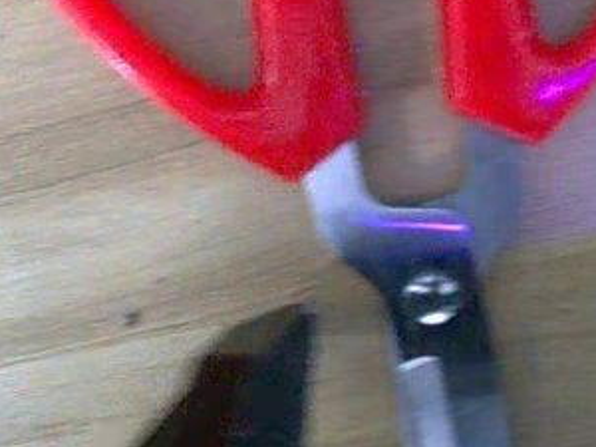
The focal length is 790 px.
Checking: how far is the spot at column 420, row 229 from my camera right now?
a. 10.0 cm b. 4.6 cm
a.
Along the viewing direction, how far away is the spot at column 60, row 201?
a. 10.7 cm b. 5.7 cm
a.
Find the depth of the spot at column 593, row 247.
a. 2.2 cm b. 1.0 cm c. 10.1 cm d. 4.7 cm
c.
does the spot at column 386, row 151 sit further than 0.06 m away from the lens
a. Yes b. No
a.
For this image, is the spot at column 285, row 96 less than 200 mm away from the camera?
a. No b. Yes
b.
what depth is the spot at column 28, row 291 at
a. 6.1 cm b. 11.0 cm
b.
